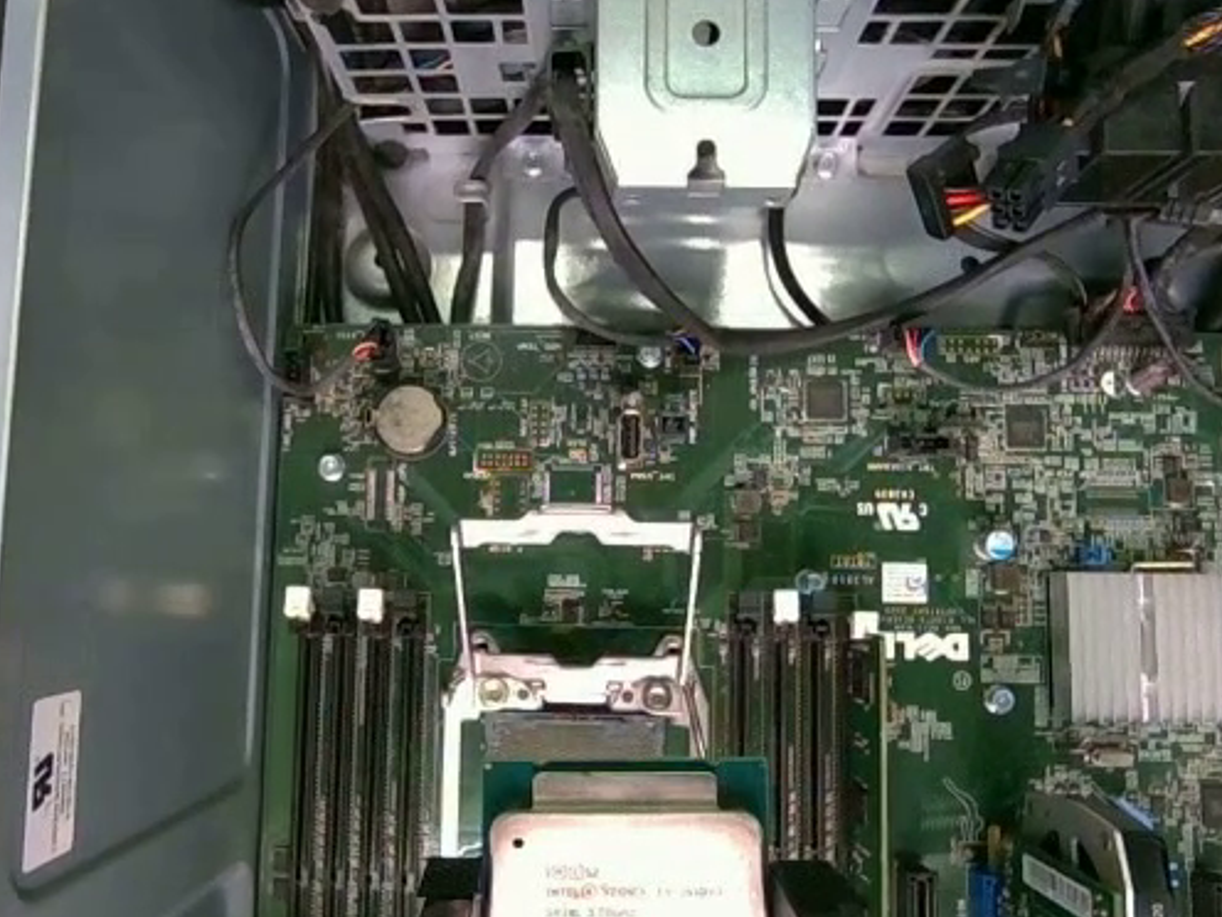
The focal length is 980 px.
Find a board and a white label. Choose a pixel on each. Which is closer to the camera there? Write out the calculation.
Board: at (838, 479), depth: about 28.5 cm
White label: at (55, 713), depth: about 17.7 cm
Depths: 17.7 < 28.5
Closer to the camera: white label
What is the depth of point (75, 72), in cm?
17.2
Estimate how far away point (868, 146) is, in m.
0.31
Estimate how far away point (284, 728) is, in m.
0.28
